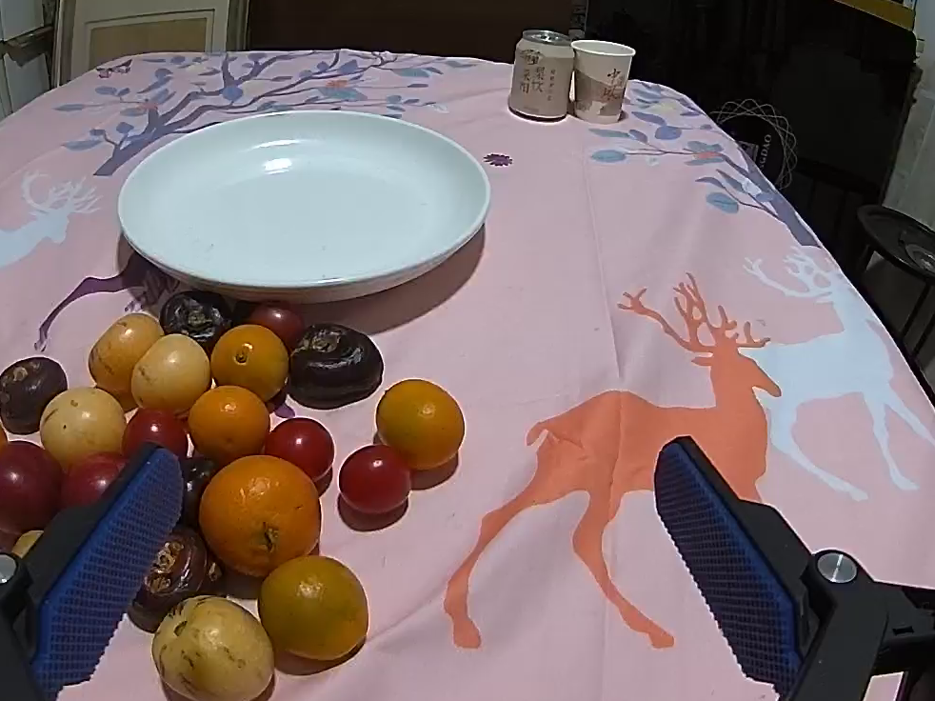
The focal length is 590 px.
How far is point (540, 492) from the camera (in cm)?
22.9
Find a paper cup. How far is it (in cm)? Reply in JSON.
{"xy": [605, 62], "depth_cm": 57.7}
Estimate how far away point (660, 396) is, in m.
0.28
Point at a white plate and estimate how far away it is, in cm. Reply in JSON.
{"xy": [276, 204], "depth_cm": 42.1}
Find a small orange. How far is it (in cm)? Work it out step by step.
Pixel: (419, 419)
Opposite edges: (386, 391), (455, 454)
Span in pixels = √((455 - 386)² + (454 - 391)²) = 93 px
True span ≈ 4.0 cm
Distance = focal length × true span / span in pixels = 590 × 4.0 / 93 = 25.4 cm
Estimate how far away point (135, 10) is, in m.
1.37
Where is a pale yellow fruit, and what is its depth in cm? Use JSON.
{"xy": [213, 651], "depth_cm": 14.2}
